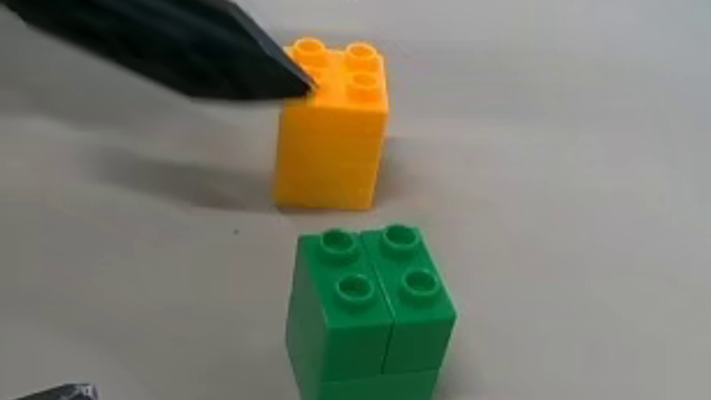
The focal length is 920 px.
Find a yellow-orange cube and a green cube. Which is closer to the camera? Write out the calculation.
Yellow-orange cube: at (331, 133), depth ~ 25.9 cm
Green cube: at (414, 289), depth ~ 20.9 cm
Depths: 20.9 < 25.9
Closer to the camera: green cube
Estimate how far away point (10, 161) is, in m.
0.280
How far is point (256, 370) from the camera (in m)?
0.238
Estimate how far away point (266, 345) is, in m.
0.244
